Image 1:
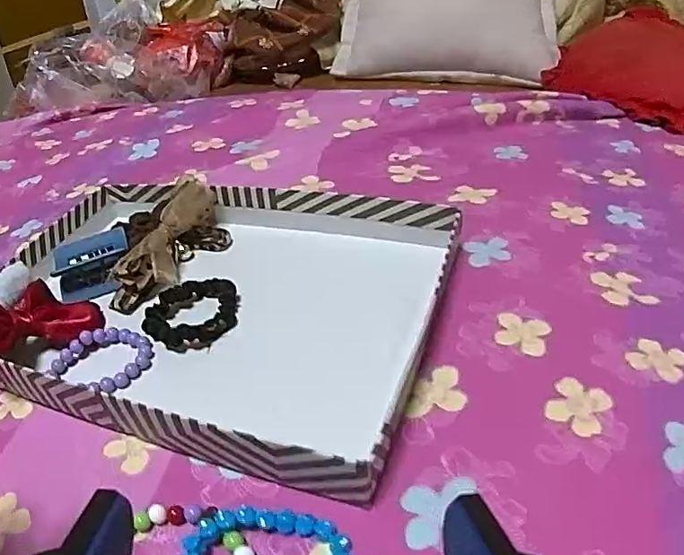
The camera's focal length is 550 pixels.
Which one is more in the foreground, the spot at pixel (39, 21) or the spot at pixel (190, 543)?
Looking at the spot at pixel (39, 21) and the spot at pixel (190, 543), the camera sits closer to the spot at pixel (190, 543).
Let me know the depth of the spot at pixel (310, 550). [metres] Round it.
The distance from the camera to the spot at pixel (310, 550) is 0.22 m.
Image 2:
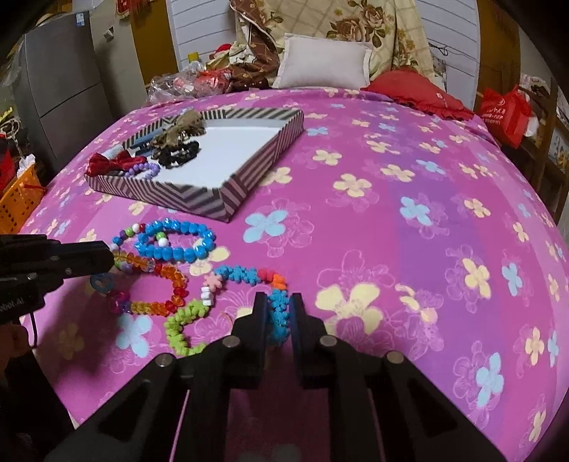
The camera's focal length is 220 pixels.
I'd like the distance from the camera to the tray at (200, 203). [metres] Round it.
The image puts the tray at (200, 203) at a depth of 0.18 m.
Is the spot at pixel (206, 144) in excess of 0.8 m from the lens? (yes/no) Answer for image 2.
no
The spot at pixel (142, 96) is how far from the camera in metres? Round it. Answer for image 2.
From the lens, the spot at pixel (142, 96) is about 1.13 m away.
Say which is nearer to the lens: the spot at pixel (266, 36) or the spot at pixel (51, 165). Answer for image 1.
Depth-wise, of the spot at pixel (266, 36) and the spot at pixel (51, 165), the nearer is the spot at pixel (51, 165).
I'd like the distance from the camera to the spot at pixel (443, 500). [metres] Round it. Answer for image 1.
From the look of it, the spot at pixel (443, 500) is 0.24 m from the camera.
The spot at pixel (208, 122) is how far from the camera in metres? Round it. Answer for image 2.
From the lens, the spot at pixel (208, 122) is about 0.36 m away.
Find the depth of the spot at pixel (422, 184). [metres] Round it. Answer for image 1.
The camera sees the spot at pixel (422, 184) at a depth of 0.50 m.
